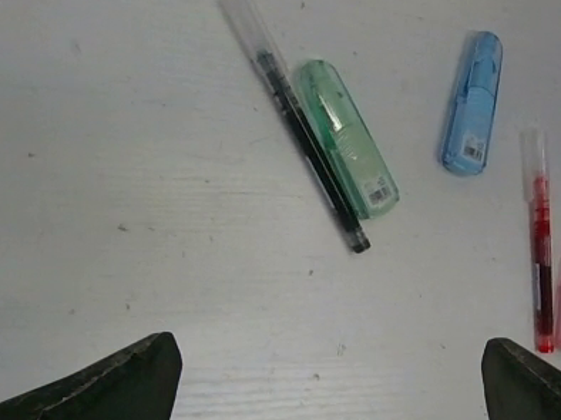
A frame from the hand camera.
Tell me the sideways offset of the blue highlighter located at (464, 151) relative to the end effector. 0.070 m right
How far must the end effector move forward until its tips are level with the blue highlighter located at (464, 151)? 0.177 m
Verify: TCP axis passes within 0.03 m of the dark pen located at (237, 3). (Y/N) N
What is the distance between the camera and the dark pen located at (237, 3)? 0.271 m
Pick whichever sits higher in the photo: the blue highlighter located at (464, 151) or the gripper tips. the blue highlighter located at (464, 151)
